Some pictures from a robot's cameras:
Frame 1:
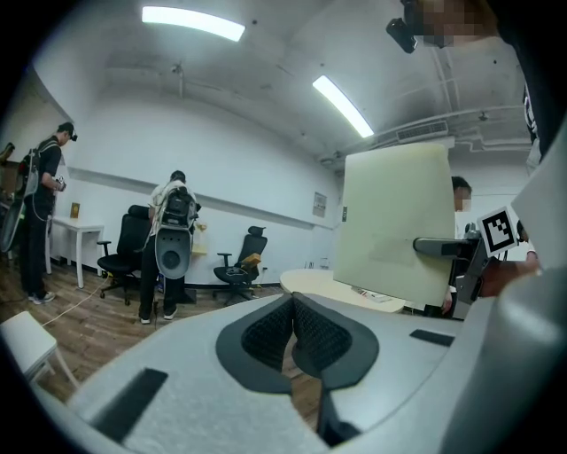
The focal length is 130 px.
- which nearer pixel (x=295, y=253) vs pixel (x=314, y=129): Pixel (x=314, y=129)
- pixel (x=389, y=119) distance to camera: 1.60 metres
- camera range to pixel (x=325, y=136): 2.31 metres
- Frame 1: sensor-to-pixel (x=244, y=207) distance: 2.24 metres
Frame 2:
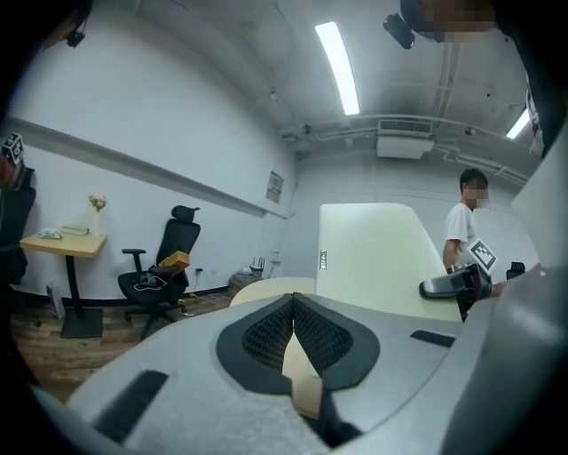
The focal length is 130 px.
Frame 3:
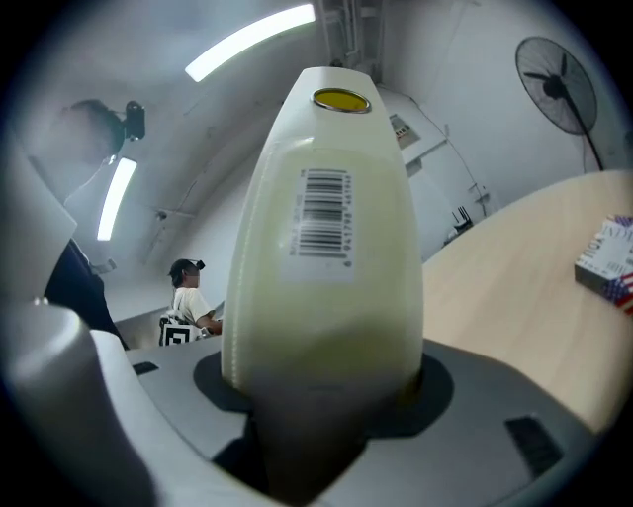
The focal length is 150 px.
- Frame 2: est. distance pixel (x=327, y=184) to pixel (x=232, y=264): 2.40 metres
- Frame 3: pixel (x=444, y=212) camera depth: 1.63 metres
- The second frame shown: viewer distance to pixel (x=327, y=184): 2.70 metres
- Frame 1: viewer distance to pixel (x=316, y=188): 3.01 metres
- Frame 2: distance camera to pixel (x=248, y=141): 1.79 metres
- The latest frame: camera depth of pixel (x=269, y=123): 1.68 metres
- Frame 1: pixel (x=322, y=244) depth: 3.22 metres
